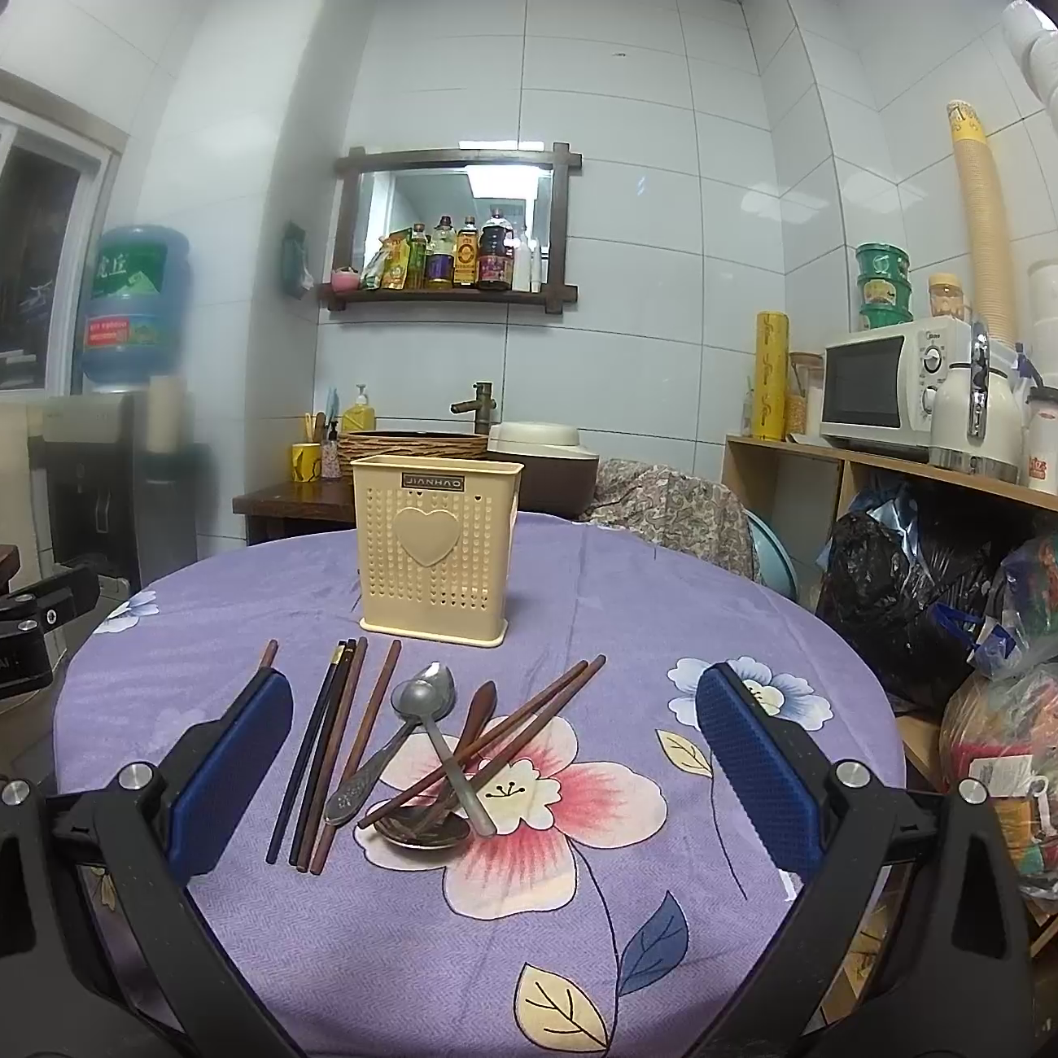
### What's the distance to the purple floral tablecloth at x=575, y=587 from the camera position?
Around 58.1 centimeters.

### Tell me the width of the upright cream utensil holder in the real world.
Best guess: 13.1 centimeters.

